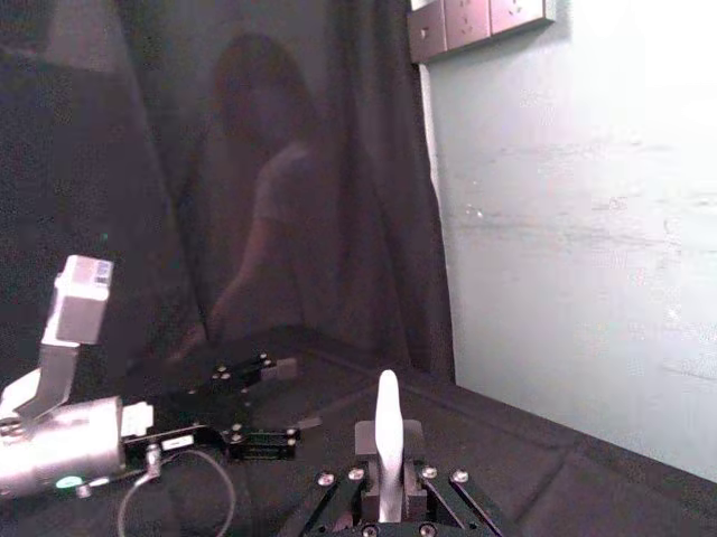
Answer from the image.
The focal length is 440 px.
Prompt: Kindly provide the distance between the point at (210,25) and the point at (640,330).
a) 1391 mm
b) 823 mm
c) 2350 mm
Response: b

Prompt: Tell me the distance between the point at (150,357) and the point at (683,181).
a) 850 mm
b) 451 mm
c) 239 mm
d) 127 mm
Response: a

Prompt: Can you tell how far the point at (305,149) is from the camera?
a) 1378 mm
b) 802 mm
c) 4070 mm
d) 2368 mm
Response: b

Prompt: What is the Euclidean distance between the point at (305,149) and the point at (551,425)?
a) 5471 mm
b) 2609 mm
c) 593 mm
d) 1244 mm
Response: c

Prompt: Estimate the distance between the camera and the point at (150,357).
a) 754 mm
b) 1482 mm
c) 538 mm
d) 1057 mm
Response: a

